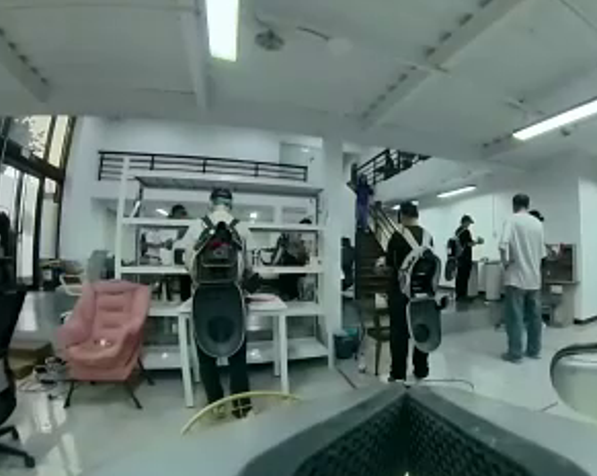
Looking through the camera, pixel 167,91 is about 10.9 feet away.
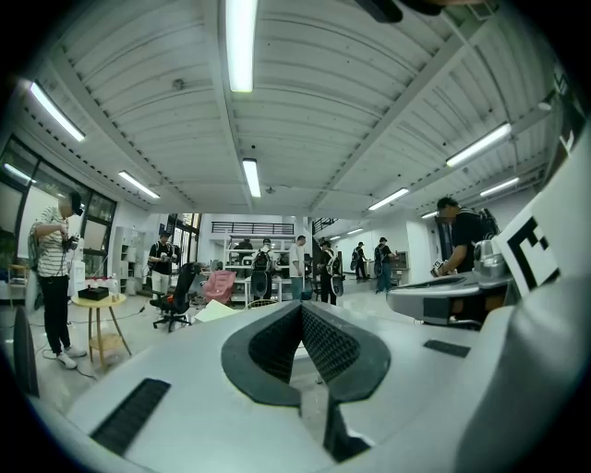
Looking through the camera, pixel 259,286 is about 7.7 feet away.
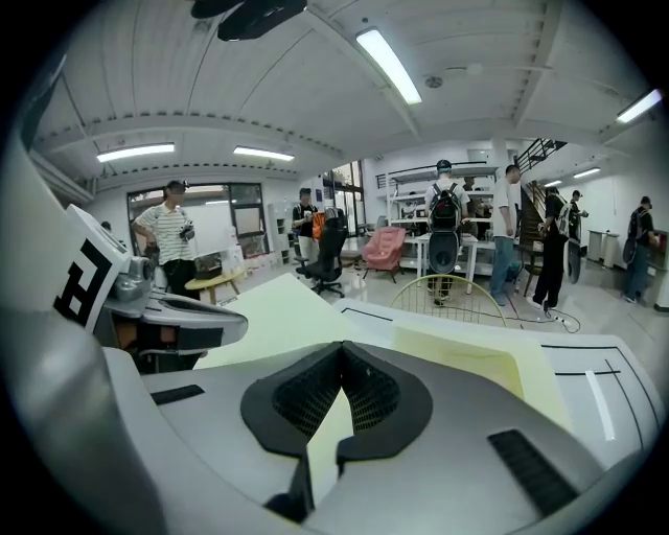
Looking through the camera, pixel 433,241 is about 5.3 feet away.
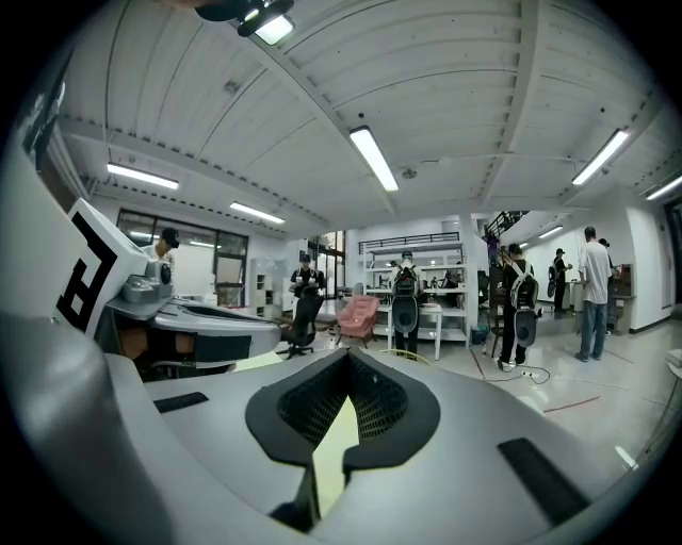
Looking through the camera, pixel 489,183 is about 6.5 feet away.
